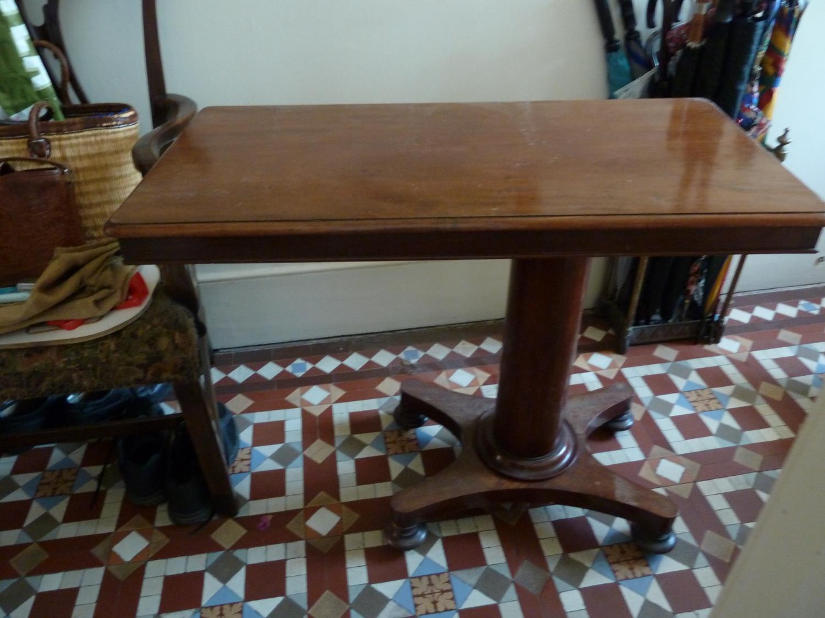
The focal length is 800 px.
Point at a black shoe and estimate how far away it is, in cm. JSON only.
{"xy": [113, 404], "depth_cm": 161.1}
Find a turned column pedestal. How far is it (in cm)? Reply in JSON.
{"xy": [531, 423], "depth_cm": 141.9}
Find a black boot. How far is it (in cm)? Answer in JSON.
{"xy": [143, 459], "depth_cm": 150.1}
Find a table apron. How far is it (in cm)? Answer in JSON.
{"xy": [460, 245], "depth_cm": 100.8}
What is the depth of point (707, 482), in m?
1.56
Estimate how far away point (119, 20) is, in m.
1.52
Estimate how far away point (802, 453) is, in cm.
71.4
